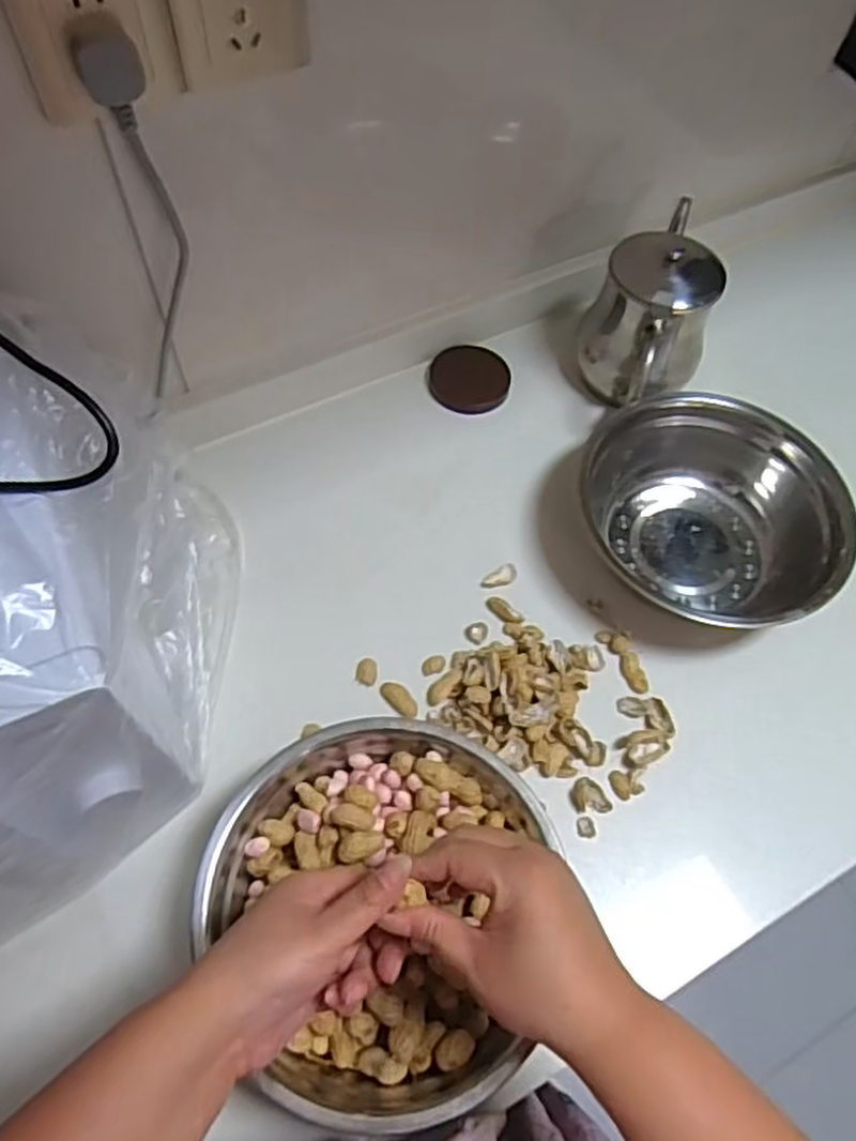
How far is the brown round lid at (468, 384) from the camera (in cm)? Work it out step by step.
Opposite edges: (425, 379), (511, 379)
Actual size ≈ 8.7 cm
Size in pixels = 511 - 425 = 86 px
Focal length ≈ 770 px
Depth = focal length × actual size / size in pixels = 770 × 8.7 / 86 = 77.9 cm
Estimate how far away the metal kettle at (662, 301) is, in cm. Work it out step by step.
Opposite edges: (690, 197), (601, 401)
Actual size ≈ 21.5 cm
Size in pixels = √((690 - 601)² + (401 - 197)²) = 223 px
Depth = focal length × actual size / size in pixels = 770 × 21.5 / 223 = 74.2 cm
